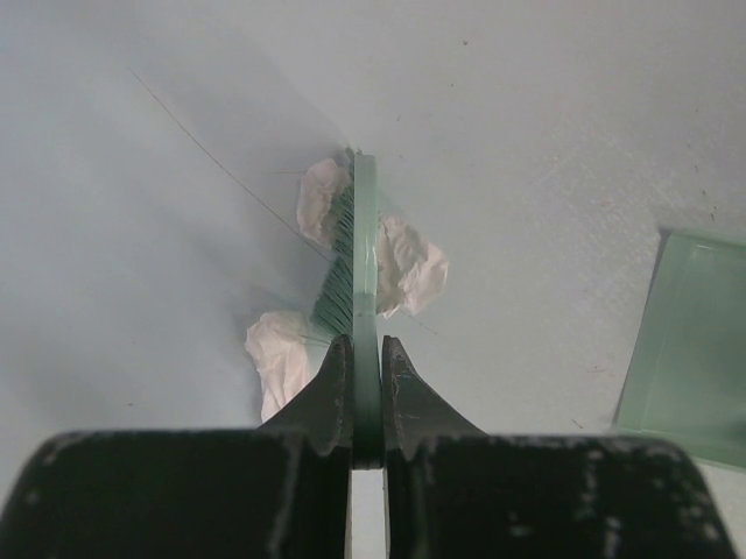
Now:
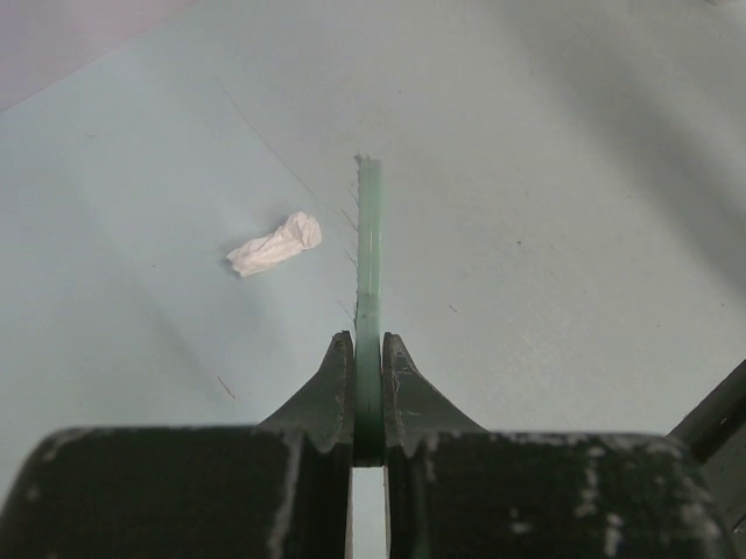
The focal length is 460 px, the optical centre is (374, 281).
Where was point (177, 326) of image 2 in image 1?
hidden
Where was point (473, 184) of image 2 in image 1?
[612, 211]
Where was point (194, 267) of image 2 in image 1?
[186, 400]
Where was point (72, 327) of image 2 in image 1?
hidden
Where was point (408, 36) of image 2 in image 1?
out of view
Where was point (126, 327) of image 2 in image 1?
hidden
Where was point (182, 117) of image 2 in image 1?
[100, 160]
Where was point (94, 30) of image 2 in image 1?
out of view
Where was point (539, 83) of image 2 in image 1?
out of view
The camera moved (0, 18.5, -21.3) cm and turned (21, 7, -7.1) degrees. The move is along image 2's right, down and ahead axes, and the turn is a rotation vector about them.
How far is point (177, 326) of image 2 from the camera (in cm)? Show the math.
Same point in image 1: hidden, so can't triangulate
Depth ≈ 45.3 cm
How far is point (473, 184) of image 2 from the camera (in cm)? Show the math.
Same point in image 1: (612, 211)
Lens distortion: small
Without the rotation = (612, 211) rotated by (-21, -7, 7.1) degrees = (545, 407)
Parallax in y = 407 - 184 = 223 px
Pixels from centre = 407 - 281 = 126 px
Depth = (focal length · move down - pixels from centre · move ahead) / parallax = (460 · 18.5 - 126 · (-21.3)) / 223 = (8510 - (-2683.8)) / 223 = 11193.8 / 223 = 50.2 cm
